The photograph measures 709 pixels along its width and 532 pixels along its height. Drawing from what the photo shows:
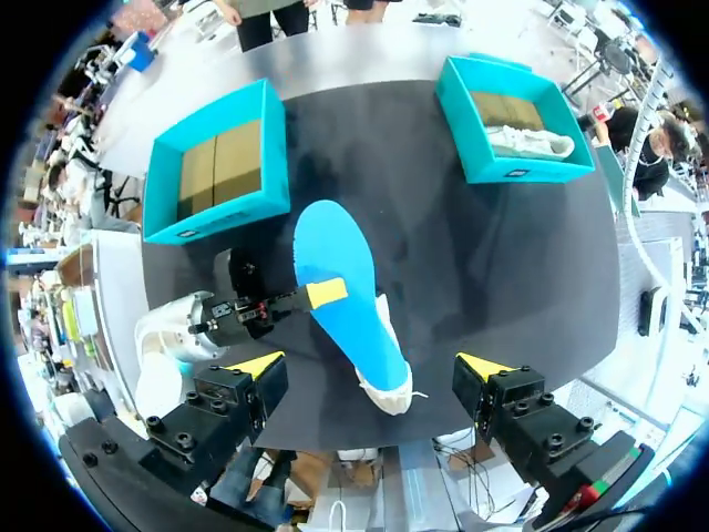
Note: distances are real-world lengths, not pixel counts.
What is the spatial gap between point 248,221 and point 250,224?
0.046 feet

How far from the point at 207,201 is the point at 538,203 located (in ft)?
2.88

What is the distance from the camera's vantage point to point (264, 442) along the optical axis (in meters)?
0.52

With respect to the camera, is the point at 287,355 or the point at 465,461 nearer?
the point at 287,355

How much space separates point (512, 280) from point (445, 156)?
13.30 inches

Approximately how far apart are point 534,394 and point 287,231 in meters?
0.51

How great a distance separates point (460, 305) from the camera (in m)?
0.50

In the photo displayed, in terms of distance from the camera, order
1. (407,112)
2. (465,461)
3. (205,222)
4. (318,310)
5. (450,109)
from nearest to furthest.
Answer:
(318,310) < (205,222) < (450,109) < (407,112) < (465,461)

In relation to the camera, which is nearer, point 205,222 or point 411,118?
point 205,222

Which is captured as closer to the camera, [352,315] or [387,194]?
[352,315]

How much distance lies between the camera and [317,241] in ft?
0.85

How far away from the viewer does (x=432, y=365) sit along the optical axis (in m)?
0.50

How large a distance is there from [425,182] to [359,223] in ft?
0.58

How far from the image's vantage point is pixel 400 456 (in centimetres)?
72.0

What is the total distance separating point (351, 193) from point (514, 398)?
0.49m

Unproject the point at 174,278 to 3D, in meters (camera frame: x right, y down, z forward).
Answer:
(-0.567, 0.018, 0.497)

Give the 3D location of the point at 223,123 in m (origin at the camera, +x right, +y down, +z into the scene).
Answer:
(-0.392, -0.396, 0.432)

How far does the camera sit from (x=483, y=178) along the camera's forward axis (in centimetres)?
45.5

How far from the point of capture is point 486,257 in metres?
0.49

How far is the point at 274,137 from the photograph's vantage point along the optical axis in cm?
40.0

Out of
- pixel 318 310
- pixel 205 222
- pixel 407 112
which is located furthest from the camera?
pixel 407 112

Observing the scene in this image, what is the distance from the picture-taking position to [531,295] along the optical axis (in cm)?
49.4

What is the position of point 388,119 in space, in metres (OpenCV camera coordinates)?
(0.043, -0.374, 0.480)
